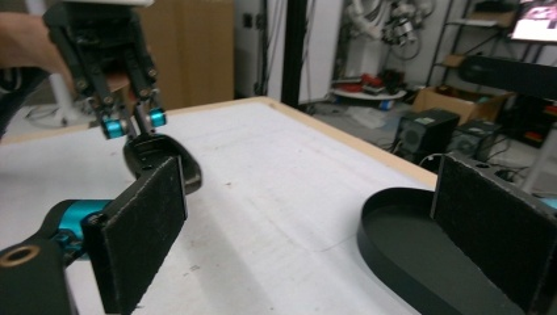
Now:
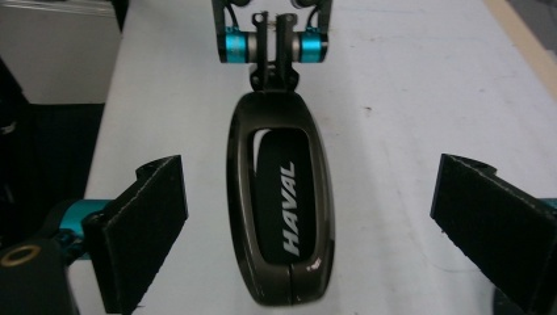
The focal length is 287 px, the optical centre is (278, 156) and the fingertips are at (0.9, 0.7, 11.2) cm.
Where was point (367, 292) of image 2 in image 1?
[275, 289]
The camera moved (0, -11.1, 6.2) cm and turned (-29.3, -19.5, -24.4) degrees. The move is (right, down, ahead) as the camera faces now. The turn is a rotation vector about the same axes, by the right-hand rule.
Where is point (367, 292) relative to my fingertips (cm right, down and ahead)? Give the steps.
Match in image 1: (275, 289)
Lens distortion: small
Corrected for the turn = (275, 289) rotated by (29.3, 19.5, 24.4) degrees = (349, 147)
Parallax in y = 147 - 292 = -145 px
Pixels from centre = 147 - 156 = -9 px
Depth = (focal length · move down - pixels from centre · move ahead) / parallax = (287 · (-11.1) - (-9) · 6.2) / (-145) = (-3185.7 - (-55.8)) / (-145) = -3129.9 / (-145) = 21.6 cm
Right of the camera = (x - centre x) · depth / focal length = (367 - 278) · 21.6 / 287 = 6.7 cm
Down from the camera = (y - centre y) · depth / focal length = (292 - 156) · 21.6 / 287 = 10.2 cm
Offset = (right, down, depth) - fingertips = (6.7, 10.2, 21.6) - (0.9, 0.7, 11.2) = (5.8, 9.5, 10.4) cm
Between the fingers? no
